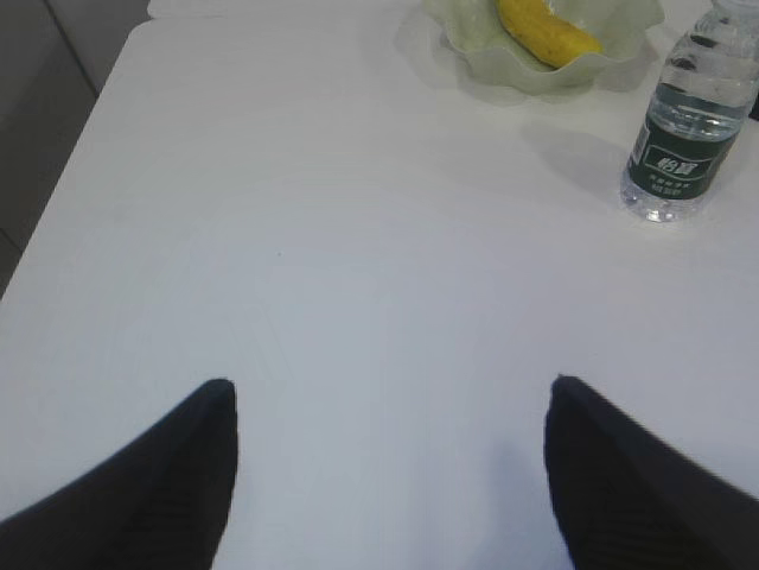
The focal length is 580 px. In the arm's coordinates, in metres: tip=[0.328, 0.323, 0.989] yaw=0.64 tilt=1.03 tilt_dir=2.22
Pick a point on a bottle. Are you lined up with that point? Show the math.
Bottle: pixel (702, 100)
Going straight down, the gripper lands: below the image
Error right in the image ≈ 0.194 m
Error up in the image ≈ 0.258 m
Image right, in the arm's axes = (cos(yaw), sin(yaw)) = (cos(0.64), sin(0.64)) = (0.802, 0.597)
Image up, in the arm's axes = (-sin(yaw), cos(yaw)) = (-0.597, 0.802)
Move = error right × image right + error up × image up = 0.194 × (0.802, 0.597) + 0.258 × (-0.597, 0.802) = (0.002, 0.323) m
Target = tip + move = (0.328, 0.323) + (0.002, 0.323) = (0.330, 0.646) m
Distance to move = √(0.002² + 0.323²) = 0.323 m
Lined up (within 0.02 m)? 0.323 ≥ 0.02, so no
